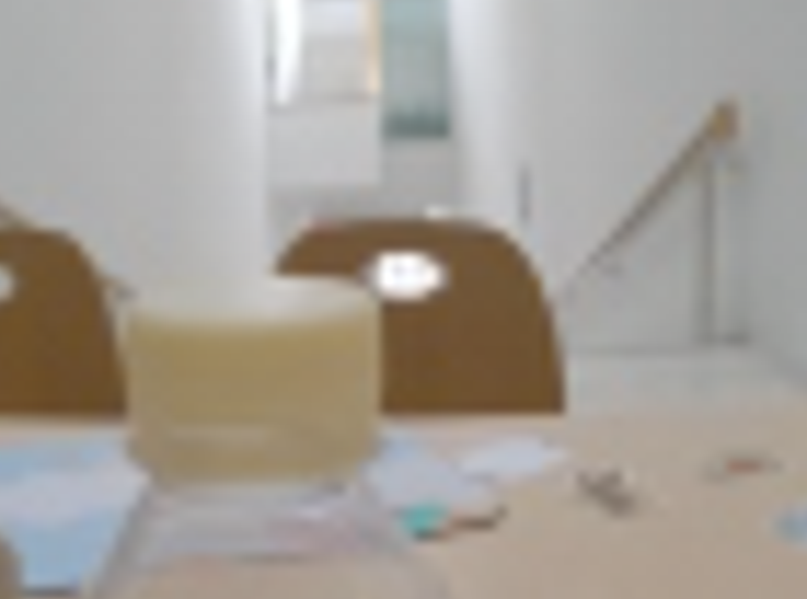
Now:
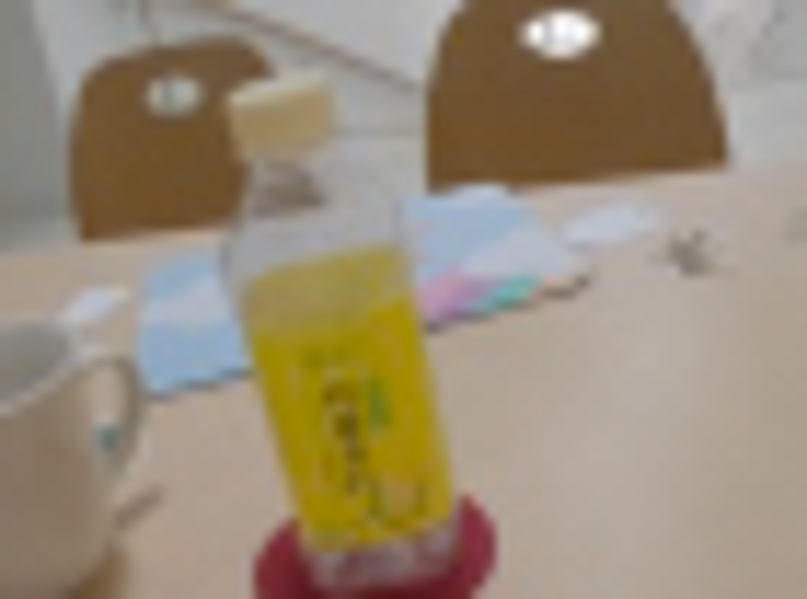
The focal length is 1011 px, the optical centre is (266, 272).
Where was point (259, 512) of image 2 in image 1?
out of view
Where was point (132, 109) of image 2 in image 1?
out of view
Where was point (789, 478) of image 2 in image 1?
out of view
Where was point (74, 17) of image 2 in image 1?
out of view
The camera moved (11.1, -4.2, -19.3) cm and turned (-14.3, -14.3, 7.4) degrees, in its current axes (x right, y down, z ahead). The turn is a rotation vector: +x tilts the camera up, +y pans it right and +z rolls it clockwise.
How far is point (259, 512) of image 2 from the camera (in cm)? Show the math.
Same point in image 1: out of view, so can't triangulate
Depth ≈ 47.0 cm
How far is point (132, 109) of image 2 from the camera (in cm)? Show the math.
Same point in image 1: out of view, so can't triangulate
Depth ≈ 160.1 cm
